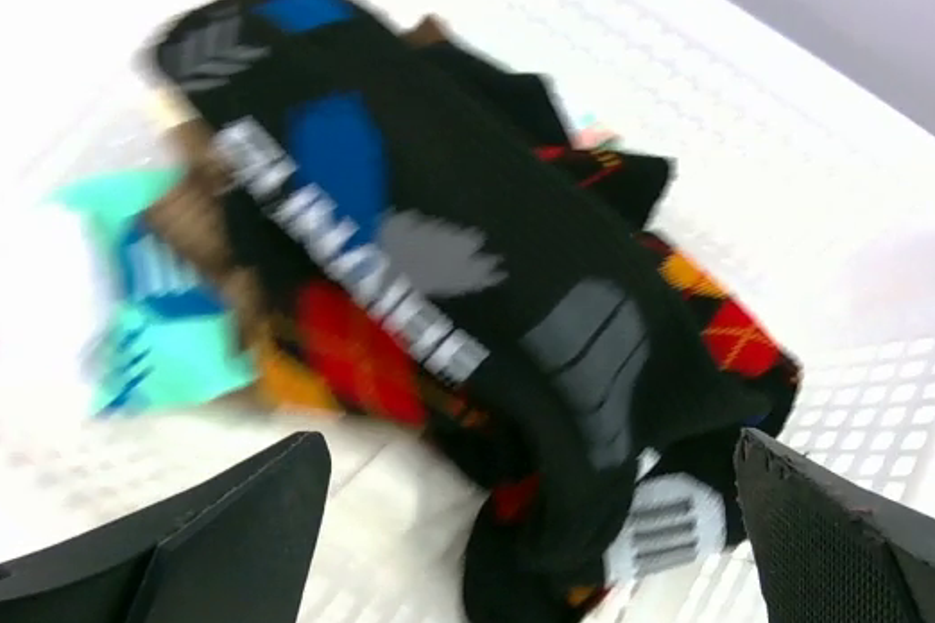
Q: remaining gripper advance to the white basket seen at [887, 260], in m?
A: 0.129 m
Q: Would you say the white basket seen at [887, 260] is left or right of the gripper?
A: right
